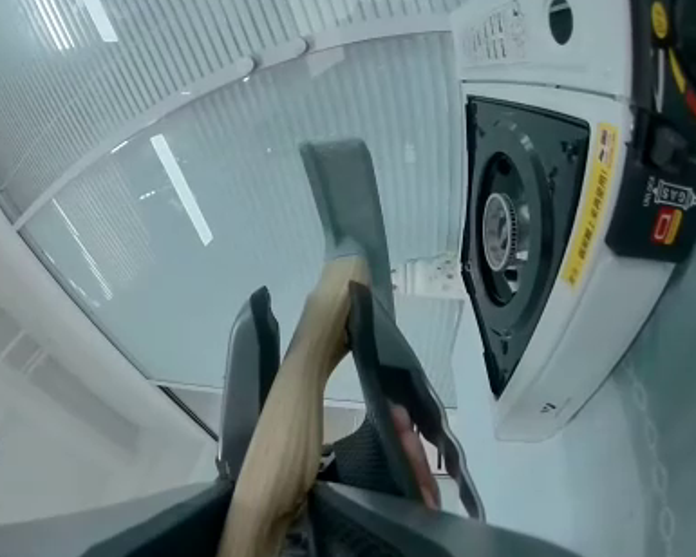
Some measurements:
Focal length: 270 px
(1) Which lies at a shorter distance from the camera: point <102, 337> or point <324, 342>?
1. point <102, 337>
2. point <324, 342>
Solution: 2
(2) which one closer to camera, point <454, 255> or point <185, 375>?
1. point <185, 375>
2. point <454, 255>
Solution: 2
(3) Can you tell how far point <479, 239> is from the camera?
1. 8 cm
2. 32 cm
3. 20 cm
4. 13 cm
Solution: 2
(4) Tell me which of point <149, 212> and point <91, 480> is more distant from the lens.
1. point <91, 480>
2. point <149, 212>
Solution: 1
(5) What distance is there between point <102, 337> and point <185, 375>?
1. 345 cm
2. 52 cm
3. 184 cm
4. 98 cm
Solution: 2
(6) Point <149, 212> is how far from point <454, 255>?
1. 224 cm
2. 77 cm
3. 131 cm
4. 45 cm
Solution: 2
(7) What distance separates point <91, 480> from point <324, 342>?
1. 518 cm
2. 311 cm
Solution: 2
